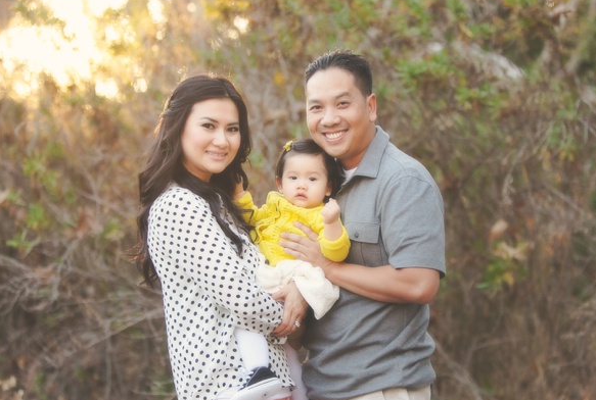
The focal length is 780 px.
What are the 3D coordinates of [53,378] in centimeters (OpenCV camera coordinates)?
(-204, 149, 647)

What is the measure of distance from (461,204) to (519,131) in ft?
2.22

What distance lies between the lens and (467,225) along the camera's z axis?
5.74m

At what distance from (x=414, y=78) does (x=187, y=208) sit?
10.1 ft

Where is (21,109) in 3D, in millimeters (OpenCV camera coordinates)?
(-2362, -774, 6691)

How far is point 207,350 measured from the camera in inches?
109

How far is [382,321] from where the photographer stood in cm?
295

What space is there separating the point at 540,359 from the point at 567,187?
1319 mm

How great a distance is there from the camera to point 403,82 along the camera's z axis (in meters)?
5.47

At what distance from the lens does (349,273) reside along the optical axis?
9.49ft

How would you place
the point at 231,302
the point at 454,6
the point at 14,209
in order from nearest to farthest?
the point at 231,302
the point at 454,6
the point at 14,209

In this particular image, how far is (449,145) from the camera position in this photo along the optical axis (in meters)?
5.69

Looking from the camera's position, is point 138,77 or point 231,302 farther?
point 138,77

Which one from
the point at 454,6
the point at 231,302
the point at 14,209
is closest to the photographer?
the point at 231,302

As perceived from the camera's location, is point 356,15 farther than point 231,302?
Yes

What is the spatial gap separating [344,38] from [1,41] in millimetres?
2900

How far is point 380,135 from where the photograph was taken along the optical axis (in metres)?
3.18

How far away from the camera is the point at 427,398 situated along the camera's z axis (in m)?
3.05

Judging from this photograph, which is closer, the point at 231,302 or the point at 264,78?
the point at 231,302

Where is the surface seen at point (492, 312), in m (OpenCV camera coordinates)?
(1.52, 0.88, 6.03)

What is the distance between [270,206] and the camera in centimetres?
316

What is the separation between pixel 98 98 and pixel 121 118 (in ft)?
0.86

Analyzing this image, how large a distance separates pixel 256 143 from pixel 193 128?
2.72 meters
